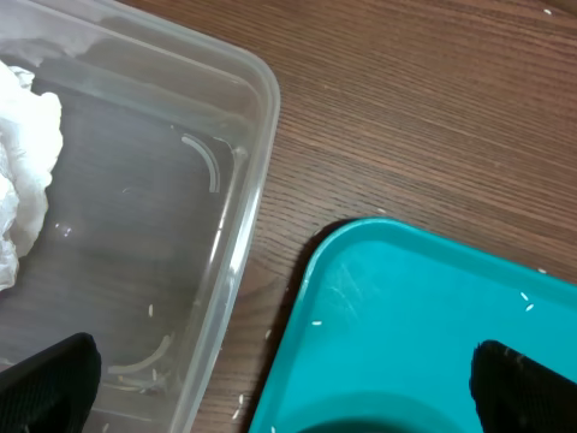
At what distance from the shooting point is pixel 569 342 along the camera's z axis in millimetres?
276

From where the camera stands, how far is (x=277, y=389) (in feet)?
0.795

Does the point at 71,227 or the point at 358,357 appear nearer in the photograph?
the point at 71,227

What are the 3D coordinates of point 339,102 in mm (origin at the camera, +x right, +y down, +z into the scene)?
(35, -77, 264)

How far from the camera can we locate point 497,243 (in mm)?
275

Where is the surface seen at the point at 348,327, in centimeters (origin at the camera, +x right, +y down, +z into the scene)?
(3.9, 7.2, 25.4)

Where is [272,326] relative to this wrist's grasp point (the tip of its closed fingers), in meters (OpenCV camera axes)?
(-0.009, 0.036, 0.154)

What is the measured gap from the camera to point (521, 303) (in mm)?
272

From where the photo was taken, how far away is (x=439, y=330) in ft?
0.863

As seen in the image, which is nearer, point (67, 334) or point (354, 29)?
point (67, 334)

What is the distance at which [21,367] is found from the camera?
0.238ft

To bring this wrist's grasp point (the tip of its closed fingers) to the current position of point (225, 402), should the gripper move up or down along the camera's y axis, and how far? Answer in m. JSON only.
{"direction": "down", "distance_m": 0.082}

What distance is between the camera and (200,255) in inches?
9.51

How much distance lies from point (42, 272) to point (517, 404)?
243 millimetres

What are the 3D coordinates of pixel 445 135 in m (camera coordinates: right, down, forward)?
(0.110, -0.057, 0.274)

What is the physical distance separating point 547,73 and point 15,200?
35.6 cm

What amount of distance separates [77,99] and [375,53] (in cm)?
19.6

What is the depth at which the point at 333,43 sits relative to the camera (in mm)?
265

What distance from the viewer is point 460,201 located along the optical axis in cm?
27.3

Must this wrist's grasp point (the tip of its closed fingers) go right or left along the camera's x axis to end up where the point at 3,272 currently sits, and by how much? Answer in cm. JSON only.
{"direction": "left", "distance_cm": 13.5}

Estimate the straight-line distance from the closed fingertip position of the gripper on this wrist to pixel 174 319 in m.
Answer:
0.160

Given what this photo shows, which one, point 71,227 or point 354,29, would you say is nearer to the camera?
point 71,227

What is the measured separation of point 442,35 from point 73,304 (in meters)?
0.303

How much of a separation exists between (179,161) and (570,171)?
0.281 meters

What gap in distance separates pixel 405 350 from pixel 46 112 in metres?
0.261
